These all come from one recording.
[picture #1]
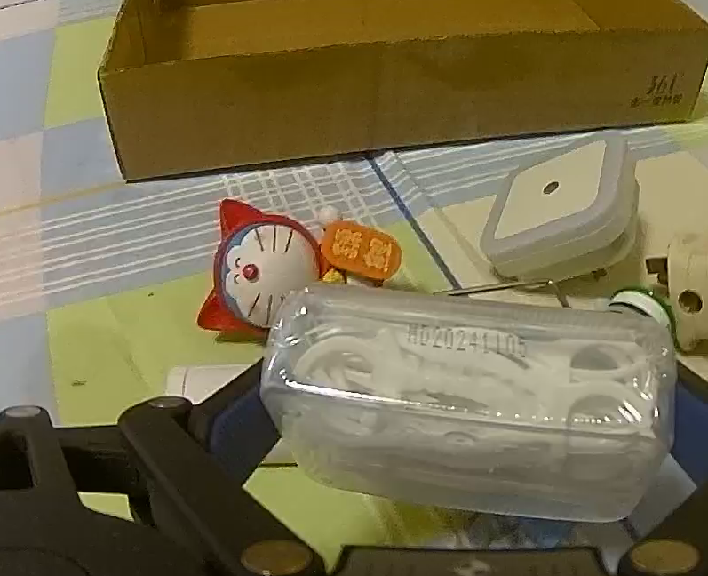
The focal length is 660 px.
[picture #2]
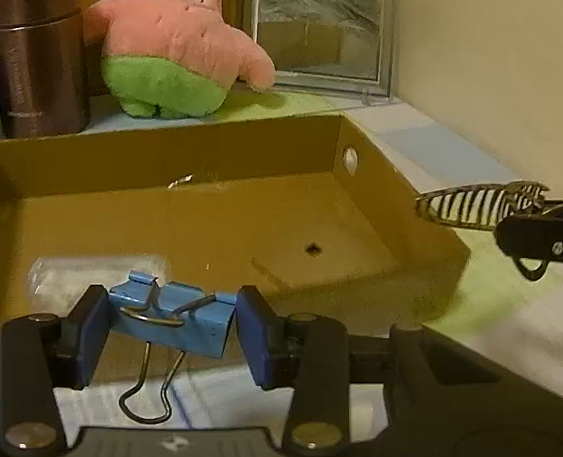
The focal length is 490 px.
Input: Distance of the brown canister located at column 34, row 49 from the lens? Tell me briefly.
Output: Somewhere near 42.4 centimeters.
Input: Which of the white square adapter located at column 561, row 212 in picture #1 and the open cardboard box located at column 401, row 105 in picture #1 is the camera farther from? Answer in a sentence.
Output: The open cardboard box, it's more distant.
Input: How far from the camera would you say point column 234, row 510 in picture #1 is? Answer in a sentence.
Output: The depth is 7.5 centimeters.
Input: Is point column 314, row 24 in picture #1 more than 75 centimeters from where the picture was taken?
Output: no
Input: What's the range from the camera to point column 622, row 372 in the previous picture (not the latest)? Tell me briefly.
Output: 11.1 centimeters, roughly.
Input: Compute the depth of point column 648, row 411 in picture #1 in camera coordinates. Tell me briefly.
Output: Roughly 10.7 centimeters from the viewpoint.
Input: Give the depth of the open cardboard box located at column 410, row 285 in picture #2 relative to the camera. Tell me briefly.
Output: 30.3 centimeters.
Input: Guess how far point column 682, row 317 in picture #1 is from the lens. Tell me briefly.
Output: 23.3 centimeters, roughly.
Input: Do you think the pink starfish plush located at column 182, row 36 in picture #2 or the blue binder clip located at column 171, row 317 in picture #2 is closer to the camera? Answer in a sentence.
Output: The blue binder clip is nearer the lens.
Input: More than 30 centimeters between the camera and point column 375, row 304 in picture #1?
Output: no
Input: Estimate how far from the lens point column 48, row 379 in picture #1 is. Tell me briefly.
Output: 24.8 centimeters or so.
